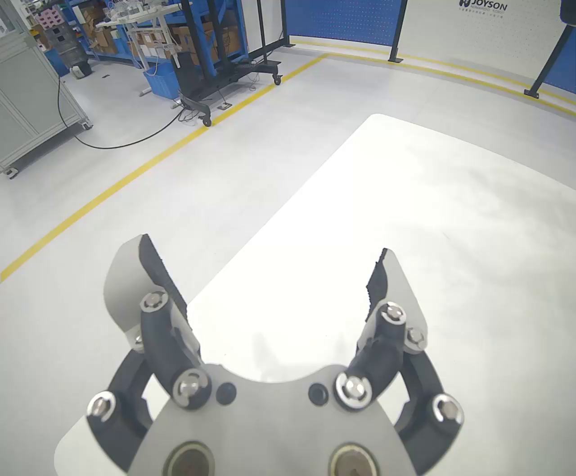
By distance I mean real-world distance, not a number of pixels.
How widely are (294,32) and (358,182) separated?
3645 mm

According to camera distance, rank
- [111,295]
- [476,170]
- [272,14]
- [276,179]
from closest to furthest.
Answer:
[111,295] < [476,170] < [276,179] < [272,14]

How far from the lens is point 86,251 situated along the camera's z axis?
1.200m

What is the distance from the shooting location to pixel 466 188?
17.75 inches

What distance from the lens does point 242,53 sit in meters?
2.541

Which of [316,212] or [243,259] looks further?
[316,212]

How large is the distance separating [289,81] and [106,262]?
2.400m

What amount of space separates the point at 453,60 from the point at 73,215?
3735 millimetres

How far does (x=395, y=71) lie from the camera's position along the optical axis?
2180 mm

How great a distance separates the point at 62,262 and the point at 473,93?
11.419 ft

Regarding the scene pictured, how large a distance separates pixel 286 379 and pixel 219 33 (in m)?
2.796

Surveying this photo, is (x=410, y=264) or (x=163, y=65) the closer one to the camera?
(x=410, y=264)

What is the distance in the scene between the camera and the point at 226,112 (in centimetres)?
200.2

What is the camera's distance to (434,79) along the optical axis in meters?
2.038

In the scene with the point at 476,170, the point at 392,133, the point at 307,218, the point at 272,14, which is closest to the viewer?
the point at 307,218

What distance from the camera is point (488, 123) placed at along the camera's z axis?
1.566 m

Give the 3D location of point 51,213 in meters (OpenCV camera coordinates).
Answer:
(-1.570, -0.197, 1.409)

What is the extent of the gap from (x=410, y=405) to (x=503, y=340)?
37.3 cm

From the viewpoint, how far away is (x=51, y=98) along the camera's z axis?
1.714 meters

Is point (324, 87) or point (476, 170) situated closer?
point (476, 170)

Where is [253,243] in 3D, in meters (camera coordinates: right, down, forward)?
(-0.042, 0.003, 0.409)

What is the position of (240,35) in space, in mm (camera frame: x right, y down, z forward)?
(-418, -2446, 2421)

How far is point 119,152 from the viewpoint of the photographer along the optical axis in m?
1.773
